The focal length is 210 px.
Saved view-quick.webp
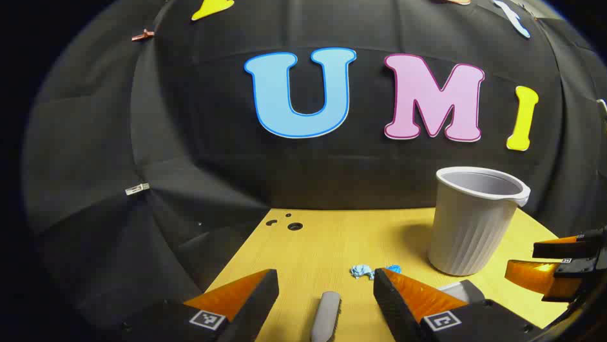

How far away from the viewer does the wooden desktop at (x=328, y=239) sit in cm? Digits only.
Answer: 59.4
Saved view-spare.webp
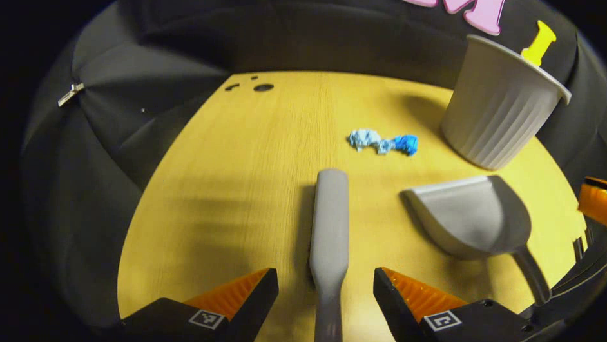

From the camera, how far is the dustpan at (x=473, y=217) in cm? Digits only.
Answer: 22.3
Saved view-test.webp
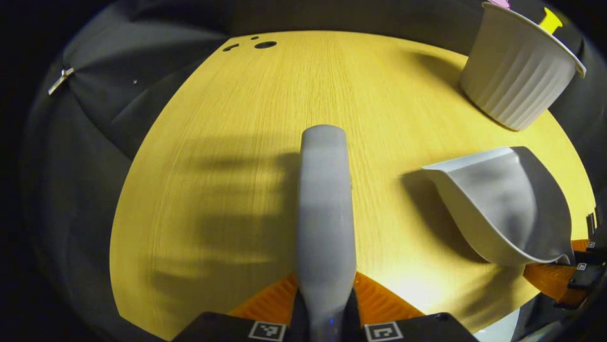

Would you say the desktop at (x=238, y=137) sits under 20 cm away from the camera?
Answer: No
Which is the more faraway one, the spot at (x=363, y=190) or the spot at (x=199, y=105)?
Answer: spot at (x=199, y=105)
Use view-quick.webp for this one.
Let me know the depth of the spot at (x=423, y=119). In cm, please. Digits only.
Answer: 56.3
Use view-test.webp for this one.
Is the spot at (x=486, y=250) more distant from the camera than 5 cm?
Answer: Yes
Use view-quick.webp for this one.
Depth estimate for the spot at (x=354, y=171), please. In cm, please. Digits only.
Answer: 67.9
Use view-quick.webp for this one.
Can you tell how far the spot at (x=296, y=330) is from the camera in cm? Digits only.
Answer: 28.4
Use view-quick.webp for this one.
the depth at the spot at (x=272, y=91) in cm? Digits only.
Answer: 60.3
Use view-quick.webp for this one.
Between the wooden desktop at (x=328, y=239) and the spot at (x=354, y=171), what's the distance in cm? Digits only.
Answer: 26.9
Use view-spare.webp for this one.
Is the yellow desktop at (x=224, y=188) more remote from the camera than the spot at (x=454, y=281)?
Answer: Yes
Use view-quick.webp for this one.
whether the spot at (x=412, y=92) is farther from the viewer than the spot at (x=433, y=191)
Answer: No
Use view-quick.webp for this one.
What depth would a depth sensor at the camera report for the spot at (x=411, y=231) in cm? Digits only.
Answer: 57.4
